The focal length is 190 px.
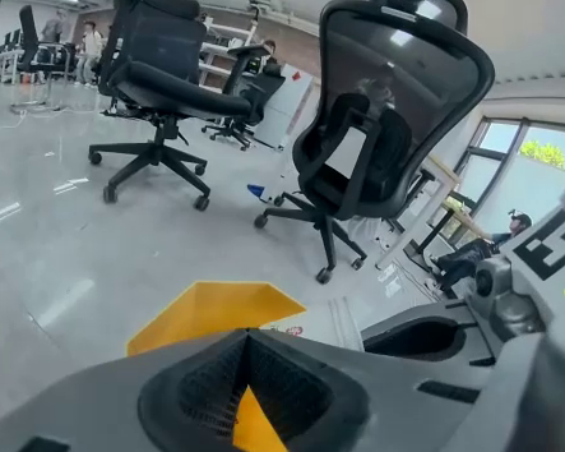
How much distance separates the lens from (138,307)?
0.351 meters

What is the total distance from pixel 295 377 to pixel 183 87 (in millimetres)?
718

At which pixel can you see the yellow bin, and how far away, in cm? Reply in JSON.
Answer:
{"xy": [202, 309], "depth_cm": 20.5}

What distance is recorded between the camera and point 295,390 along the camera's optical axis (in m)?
0.063

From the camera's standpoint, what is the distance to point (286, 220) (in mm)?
1182

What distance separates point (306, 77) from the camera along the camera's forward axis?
318.7 cm

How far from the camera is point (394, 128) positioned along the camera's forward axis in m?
0.567

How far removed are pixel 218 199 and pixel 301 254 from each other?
0.514 metres

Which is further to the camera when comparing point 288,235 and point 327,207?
point 288,235

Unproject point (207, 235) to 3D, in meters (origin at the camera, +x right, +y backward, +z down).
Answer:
(-0.288, -0.700, 0.036)

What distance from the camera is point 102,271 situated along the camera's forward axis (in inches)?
13.97

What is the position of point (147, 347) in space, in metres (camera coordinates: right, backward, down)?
(-0.117, -0.126, 0.111)

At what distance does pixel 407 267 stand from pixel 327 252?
4.651 ft

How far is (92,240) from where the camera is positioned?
15.60 inches

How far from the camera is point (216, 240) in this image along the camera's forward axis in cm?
70.1

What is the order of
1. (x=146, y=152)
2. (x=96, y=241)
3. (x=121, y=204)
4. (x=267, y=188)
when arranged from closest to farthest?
1. (x=96, y=241)
2. (x=121, y=204)
3. (x=146, y=152)
4. (x=267, y=188)

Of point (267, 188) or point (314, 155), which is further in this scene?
point (267, 188)

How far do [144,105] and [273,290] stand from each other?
0.802 meters
